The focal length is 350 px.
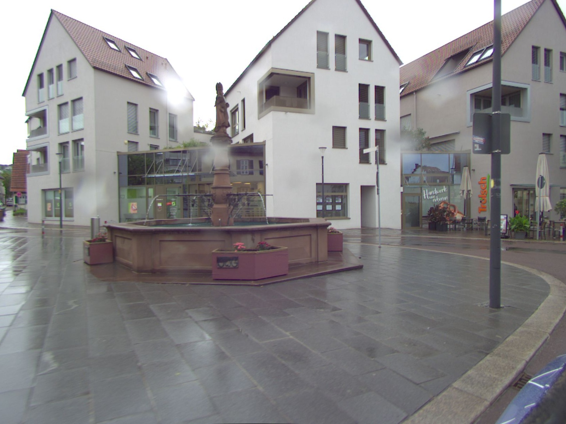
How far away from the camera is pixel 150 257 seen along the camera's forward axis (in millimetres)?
7214

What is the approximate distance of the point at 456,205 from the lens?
26048 millimetres

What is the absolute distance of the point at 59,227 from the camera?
2286cm

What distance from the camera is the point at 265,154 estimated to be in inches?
882

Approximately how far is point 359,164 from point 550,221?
11328 millimetres

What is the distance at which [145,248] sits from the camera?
7235 mm

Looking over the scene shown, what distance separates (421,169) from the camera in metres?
25.6

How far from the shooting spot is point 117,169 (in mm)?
25263

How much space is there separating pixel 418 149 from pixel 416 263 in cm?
1840

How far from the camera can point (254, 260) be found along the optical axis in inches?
258

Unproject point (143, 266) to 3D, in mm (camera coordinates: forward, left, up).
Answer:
(7212, 2936, -1119)

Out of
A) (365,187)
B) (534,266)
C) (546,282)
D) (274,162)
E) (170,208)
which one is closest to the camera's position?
(546,282)

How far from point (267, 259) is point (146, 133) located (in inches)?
964

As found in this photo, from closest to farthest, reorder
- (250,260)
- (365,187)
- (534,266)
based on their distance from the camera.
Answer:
(250,260), (534,266), (365,187)

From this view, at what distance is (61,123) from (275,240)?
2650 centimetres

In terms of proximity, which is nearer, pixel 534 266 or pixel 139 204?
pixel 534 266

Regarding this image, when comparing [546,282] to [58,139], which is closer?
[546,282]

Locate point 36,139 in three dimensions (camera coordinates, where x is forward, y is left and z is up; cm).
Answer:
(2801, 2070, 587)

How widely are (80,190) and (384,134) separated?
22.2 metres

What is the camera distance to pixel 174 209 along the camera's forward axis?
24.1 m

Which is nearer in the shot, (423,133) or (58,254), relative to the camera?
(58,254)

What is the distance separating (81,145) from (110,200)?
480 cm

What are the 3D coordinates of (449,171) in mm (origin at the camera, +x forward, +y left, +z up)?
(25917, -11774, 2745)
